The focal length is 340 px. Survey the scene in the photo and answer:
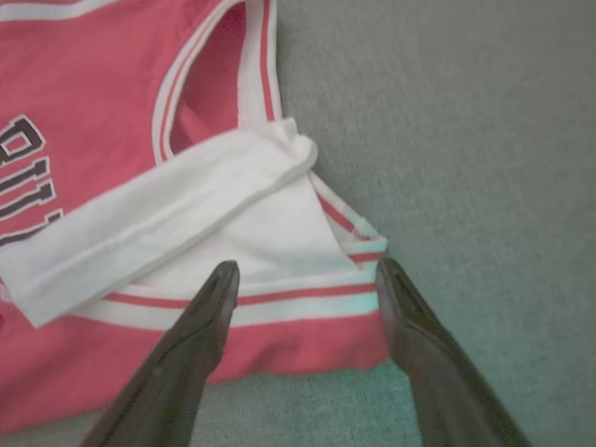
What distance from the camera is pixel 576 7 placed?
0.163 meters

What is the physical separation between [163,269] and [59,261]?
0.131 ft

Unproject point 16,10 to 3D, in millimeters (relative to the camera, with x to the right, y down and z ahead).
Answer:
(-189, -143, 227)

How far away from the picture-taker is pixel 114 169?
0.172 meters

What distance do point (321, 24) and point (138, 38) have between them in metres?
0.109

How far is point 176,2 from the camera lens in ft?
0.671

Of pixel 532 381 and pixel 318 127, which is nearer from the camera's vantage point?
pixel 532 381

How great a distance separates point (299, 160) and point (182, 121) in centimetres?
6.8

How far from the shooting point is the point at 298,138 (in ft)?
0.466

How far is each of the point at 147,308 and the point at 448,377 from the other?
11.6 centimetres

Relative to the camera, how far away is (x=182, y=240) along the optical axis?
0.451 feet

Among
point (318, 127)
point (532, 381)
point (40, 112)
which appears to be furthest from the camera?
point (40, 112)

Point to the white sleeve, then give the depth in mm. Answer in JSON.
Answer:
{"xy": [156, 222], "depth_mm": 140}

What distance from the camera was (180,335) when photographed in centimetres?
7.6

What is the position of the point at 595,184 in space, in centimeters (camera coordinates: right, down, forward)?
(12.2, -1.6, 13.5)

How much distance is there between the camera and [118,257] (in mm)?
137

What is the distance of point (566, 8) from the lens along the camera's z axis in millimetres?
163

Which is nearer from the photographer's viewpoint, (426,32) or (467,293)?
(467,293)
